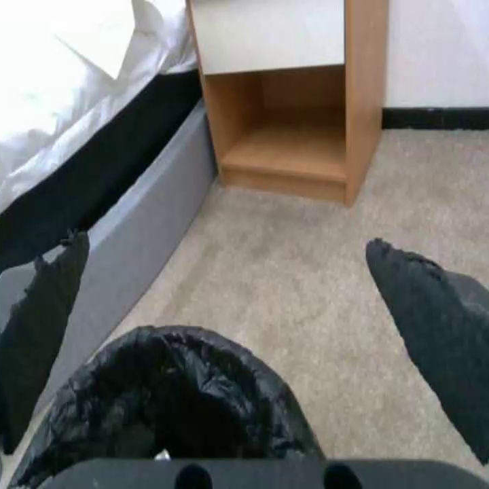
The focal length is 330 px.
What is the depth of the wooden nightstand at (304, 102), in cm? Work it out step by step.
True size ≈ 48.3 cm
Edges: (206, 102), (382, 102)
Size in pixels = 382 - 206 = 176 px
Distance from the camera = focal length * true size / size in pixels = 330 * 48.3 / 176 = 90.6 cm
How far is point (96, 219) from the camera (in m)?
0.752
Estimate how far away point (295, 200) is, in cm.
91.1
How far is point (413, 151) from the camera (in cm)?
89.8
